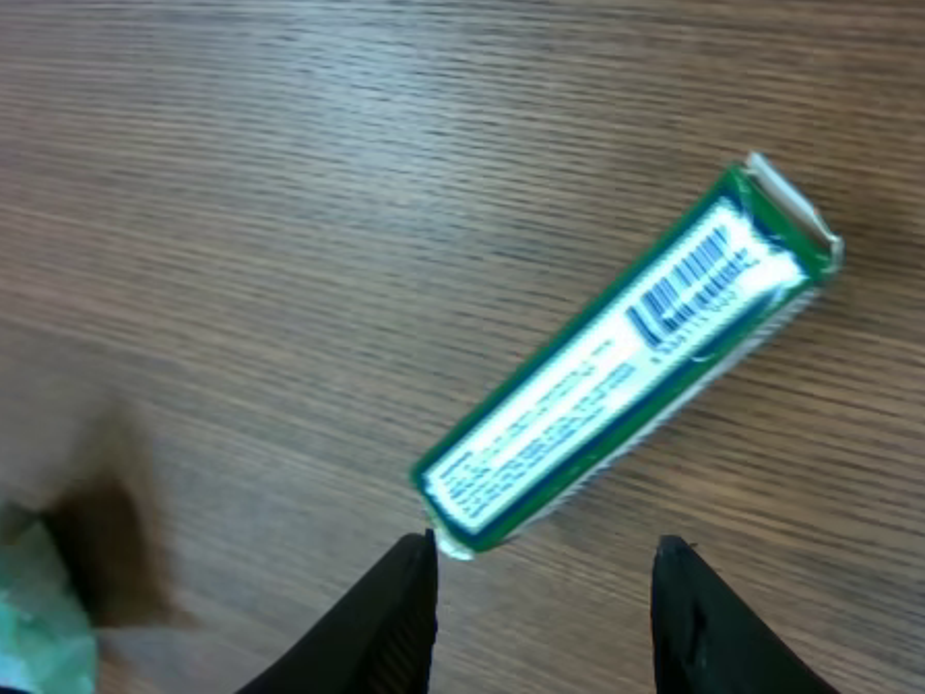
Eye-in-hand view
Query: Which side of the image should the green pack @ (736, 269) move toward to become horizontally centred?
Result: Left.
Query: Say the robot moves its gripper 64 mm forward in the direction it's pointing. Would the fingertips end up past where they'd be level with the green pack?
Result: Yes.
